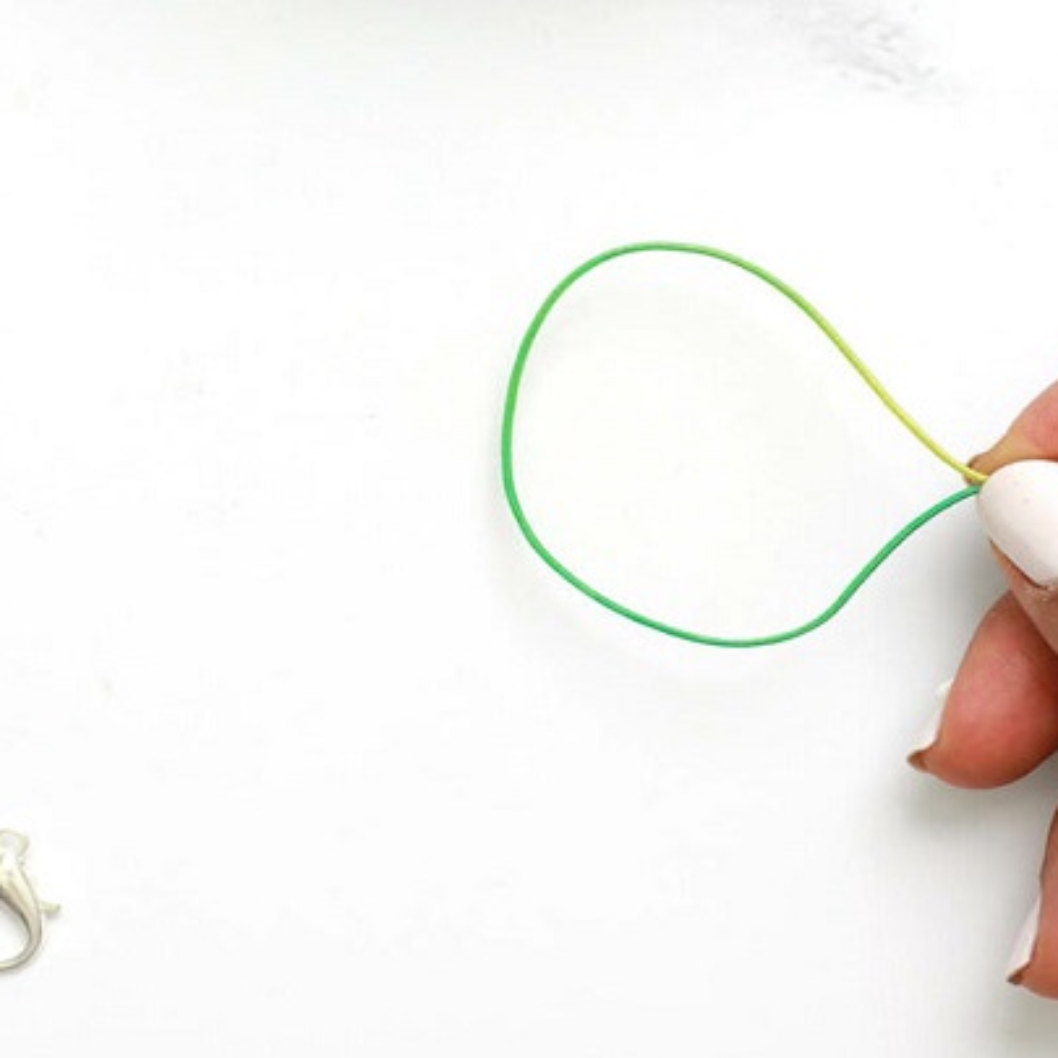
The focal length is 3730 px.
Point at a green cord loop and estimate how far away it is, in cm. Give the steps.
Position in the image: (834, 340)
Endpoints: (510, 377), (918, 529)
Size in the image = √((918 - 510)² + (529 - 377)²) = 435 px
Physical size ≈ 4.7 cm
Distance = focal length × physical size / size in the image = 3730 × 4.7 / 435 = 40.3 cm
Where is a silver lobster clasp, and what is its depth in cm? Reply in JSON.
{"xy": [3, 894], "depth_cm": 40.1}
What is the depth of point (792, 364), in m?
0.41
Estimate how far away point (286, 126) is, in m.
0.41
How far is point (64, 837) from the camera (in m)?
0.40
